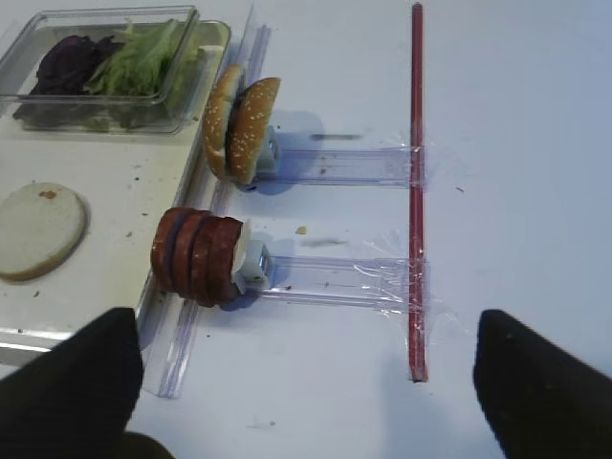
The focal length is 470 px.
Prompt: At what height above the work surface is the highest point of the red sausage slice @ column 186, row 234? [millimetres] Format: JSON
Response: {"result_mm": 65}

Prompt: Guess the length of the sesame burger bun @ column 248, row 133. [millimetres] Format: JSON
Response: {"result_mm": 78}

